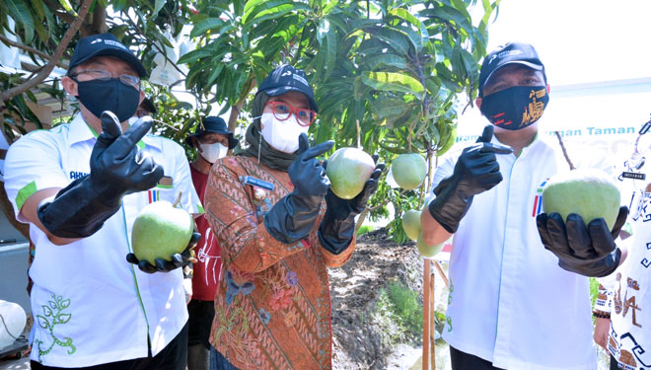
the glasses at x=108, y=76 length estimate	0.16 m.
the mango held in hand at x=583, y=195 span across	0.14 m.
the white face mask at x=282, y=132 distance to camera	1.13 m.
